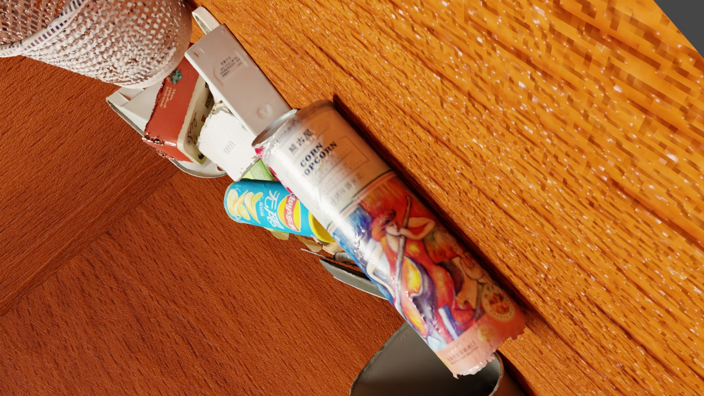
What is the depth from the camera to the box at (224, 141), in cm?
68.2
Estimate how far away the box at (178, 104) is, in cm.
75.5
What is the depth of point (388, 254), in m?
0.34
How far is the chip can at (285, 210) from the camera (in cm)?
69.0
